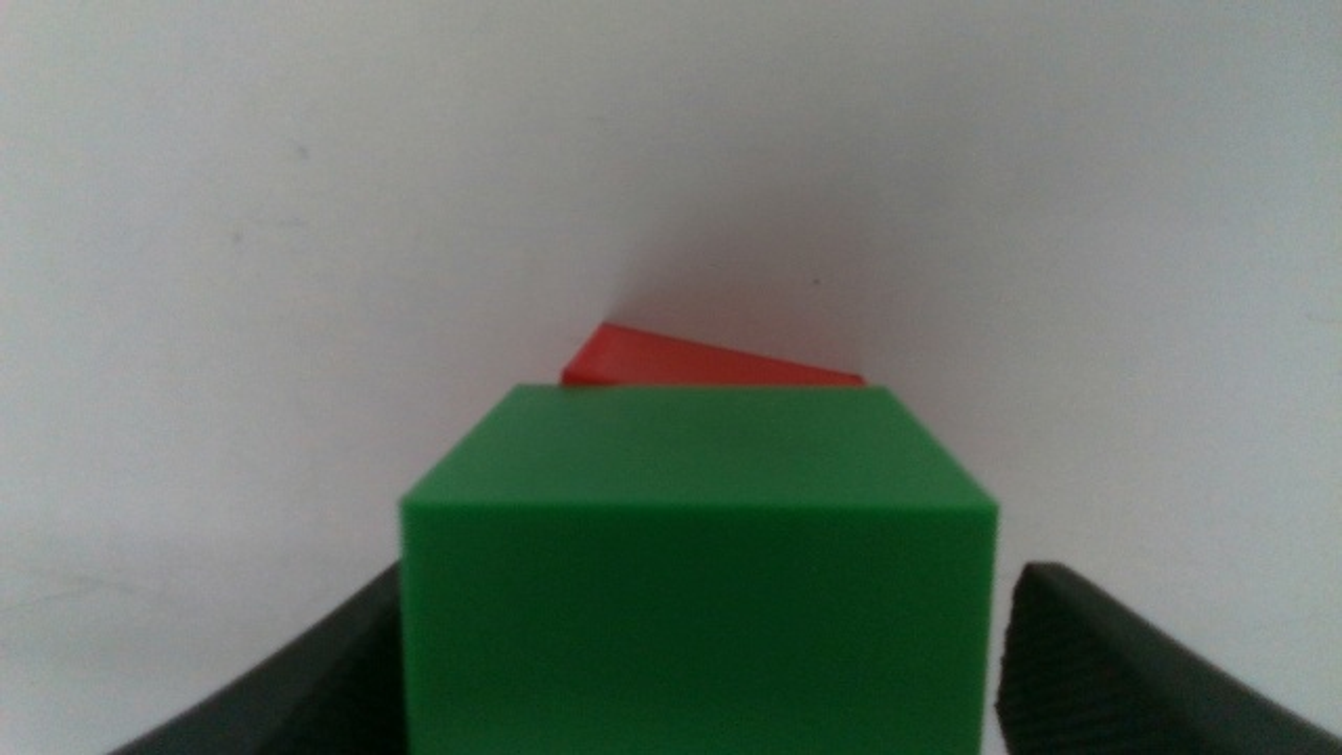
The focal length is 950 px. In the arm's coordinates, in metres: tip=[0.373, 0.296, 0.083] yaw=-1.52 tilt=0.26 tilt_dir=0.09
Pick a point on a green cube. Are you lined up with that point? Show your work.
Green cube: pixel (697, 565)
Going straight down, the gripper lands at: (715, 638)
Error right in the image ≈ -0.002 m
Error up in the image ≈ 0.018 m
Image right, in the arm's axes = (cos(yaw), sin(yaw)) = (cos(-1.52), sin(-1.52)) = (0.051, -0.999)
Image up, in the arm's axes = (-sin(yaw), cos(yaw)) = (0.999, 0.051)
Move = error right · image right + error up · image up = -0.002 · (0.051, -0.999) + 0.018 · (0.999, 0.051) = (0.018, 0.003) m
New position = tip + move = (0.373, 0.296) + (0.018, 0.003) = (0.391, 0.299) m
Length of the move = √(0.018² + 0.003²) = 0.018 m
Lined up (within 0.02 m)? 0.018 < 0.02, so yes
